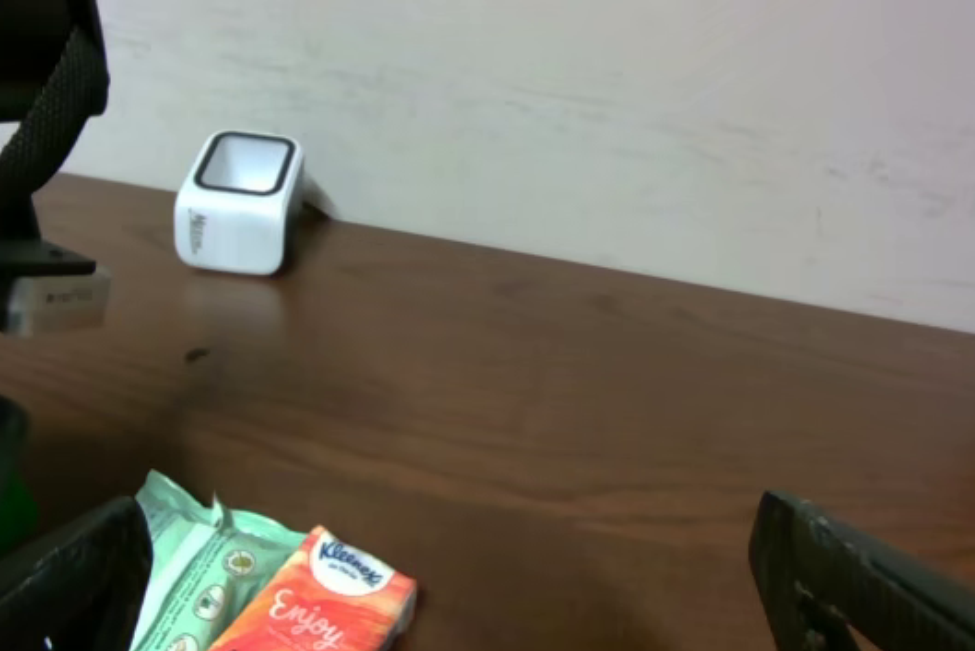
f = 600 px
left or right the green-and-white package: left
left or right the small orange tissue packet: left
